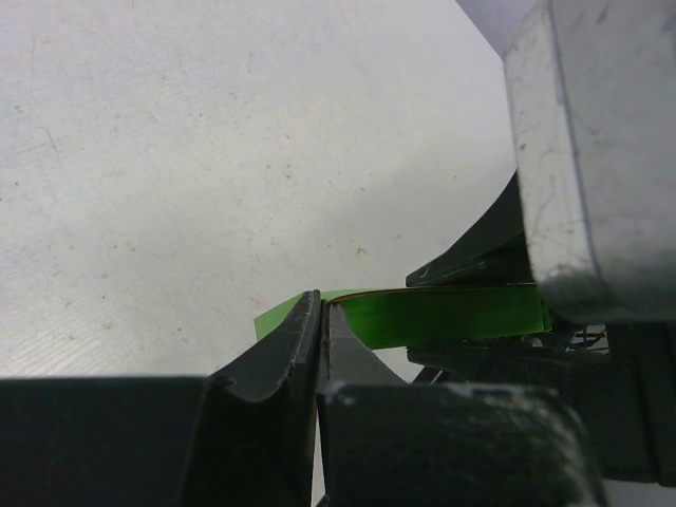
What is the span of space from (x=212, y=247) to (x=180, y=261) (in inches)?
0.96

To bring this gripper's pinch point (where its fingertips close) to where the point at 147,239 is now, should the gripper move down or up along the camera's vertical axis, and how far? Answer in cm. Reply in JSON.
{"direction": "up", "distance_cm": 2.9}

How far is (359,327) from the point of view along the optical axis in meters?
0.158

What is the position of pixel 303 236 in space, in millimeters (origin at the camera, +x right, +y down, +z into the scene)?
(-25, -17, 325)

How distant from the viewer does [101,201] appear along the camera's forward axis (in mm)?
263

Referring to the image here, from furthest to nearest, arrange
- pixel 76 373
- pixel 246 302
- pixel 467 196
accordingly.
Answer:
1. pixel 467 196
2. pixel 246 302
3. pixel 76 373

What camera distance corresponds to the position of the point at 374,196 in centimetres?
37.5

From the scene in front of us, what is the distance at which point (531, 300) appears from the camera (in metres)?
0.183

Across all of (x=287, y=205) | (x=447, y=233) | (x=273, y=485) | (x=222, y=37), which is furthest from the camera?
(x=447, y=233)

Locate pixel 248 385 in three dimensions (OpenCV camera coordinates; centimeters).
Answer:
(-1.5, 2.2, 7.2)

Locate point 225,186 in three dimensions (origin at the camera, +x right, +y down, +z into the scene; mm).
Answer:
(-82, -53, 309)

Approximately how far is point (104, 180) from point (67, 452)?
0.918 ft

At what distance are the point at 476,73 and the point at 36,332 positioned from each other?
1.794ft

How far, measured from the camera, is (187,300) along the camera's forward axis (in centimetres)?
26.7

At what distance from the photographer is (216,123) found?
0.324 metres

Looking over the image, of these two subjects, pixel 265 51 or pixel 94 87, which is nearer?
pixel 94 87

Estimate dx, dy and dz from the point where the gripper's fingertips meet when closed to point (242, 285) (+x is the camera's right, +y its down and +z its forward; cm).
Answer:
(-6.0, 0.2, 13.9)

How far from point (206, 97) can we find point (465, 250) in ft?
0.871

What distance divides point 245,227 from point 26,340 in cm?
14.6

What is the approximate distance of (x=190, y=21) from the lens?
0.347m

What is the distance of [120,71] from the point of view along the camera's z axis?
0.301 metres

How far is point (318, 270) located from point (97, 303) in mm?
150

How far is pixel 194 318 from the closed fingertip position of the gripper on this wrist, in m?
0.145

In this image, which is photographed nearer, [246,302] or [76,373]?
[76,373]

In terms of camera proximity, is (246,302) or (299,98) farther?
(299,98)

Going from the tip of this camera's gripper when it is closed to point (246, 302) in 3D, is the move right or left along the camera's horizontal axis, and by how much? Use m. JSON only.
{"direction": "left", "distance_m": 0.056}

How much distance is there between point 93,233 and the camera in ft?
0.835
